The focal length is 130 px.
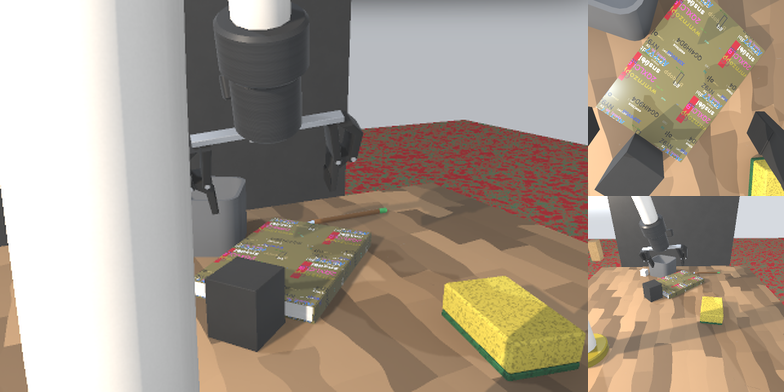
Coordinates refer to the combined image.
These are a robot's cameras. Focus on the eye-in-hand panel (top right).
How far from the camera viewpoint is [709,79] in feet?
0.58

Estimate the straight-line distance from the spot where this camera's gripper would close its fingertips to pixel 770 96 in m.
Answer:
0.19

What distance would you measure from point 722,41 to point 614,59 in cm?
14.0

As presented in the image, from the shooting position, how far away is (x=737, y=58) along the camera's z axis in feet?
0.60

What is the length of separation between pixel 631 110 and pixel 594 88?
59 millimetres

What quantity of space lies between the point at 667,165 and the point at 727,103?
5.09 inches

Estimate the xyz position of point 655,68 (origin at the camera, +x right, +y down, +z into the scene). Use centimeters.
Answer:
(-3.8, -3.7, 16.2)

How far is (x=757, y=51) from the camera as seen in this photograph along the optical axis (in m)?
0.19

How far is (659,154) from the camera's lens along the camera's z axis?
0.18 meters

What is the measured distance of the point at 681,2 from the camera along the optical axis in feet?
0.53

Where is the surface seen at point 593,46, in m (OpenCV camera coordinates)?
(-0.116, -0.065, 0.161)

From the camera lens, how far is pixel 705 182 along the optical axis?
0.699ft

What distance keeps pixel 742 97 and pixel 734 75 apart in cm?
4.4

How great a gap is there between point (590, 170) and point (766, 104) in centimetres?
27.5

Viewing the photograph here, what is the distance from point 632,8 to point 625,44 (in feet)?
0.24

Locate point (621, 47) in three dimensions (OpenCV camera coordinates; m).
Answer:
(-0.083, -0.065, 0.168)

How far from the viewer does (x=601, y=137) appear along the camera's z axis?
0.570ft

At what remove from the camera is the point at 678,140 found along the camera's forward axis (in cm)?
17.8

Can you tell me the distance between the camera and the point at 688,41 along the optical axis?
167 millimetres
